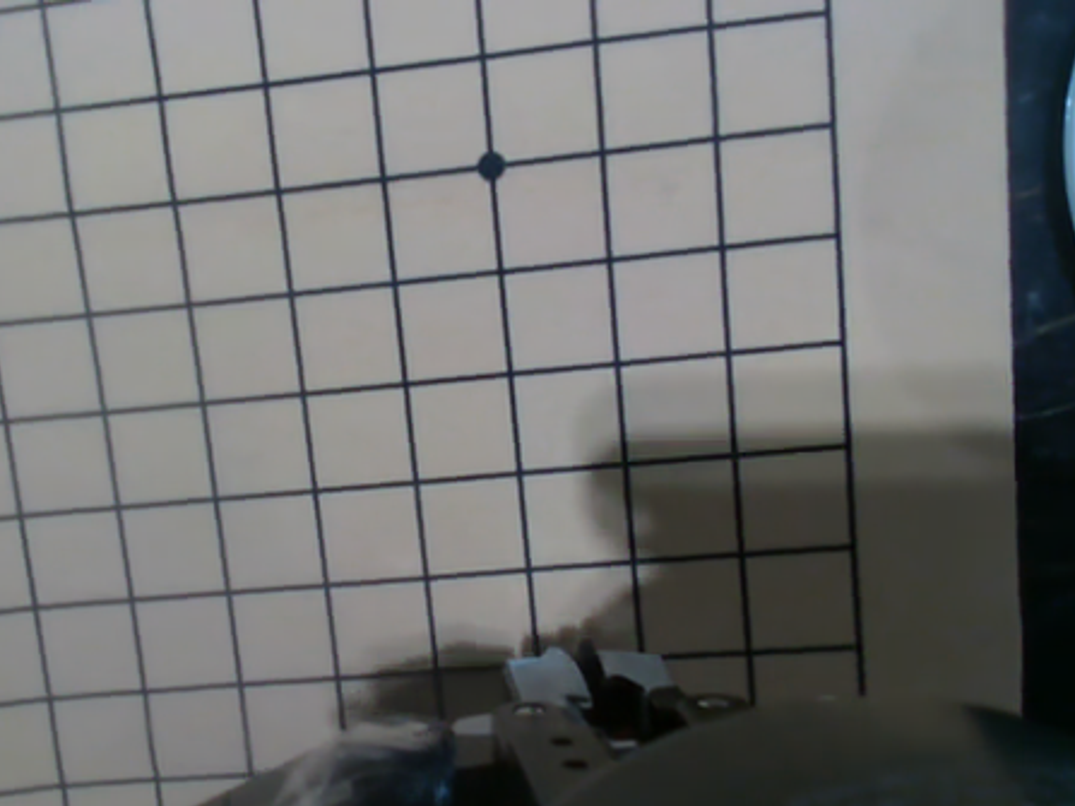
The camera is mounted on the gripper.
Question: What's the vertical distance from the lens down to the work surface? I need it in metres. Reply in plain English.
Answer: It's 0.244 m up.

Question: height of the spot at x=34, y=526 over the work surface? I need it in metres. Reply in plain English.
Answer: It's 0.000 m up.

